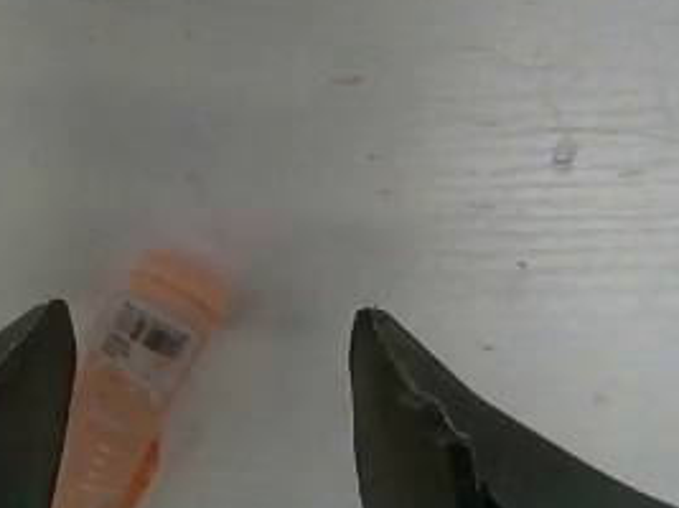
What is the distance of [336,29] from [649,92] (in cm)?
5.5

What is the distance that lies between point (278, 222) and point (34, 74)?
5.1 centimetres

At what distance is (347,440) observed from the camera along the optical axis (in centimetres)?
19.8

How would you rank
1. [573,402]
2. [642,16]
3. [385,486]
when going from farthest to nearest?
[573,402] > [642,16] > [385,486]

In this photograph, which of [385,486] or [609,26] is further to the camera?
[609,26]

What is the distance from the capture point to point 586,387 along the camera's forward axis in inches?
7.65

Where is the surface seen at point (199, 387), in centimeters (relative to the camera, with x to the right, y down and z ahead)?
(-2.7, 2.6, 19.4)

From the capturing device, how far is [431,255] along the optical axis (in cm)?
18.5

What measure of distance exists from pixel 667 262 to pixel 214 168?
0.274ft

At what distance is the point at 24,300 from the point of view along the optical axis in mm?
187

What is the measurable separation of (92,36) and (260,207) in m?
0.042

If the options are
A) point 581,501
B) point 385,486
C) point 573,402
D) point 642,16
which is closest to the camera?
point 581,501

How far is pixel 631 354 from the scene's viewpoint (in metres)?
0.192

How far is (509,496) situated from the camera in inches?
3.22

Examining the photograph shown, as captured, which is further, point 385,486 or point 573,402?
point 573,402

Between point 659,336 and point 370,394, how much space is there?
0.262 feet

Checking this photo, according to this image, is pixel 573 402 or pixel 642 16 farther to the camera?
pixel 573 402

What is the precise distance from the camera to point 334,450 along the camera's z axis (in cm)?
19.9

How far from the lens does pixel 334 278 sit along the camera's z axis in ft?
0.610

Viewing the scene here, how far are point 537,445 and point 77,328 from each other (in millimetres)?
115

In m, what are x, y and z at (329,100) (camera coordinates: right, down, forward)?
(-0.002, -0.027, 0.174)

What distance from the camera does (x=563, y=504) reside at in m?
0.081

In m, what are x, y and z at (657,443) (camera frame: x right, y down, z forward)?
(0.061, 0.036, 0.199)
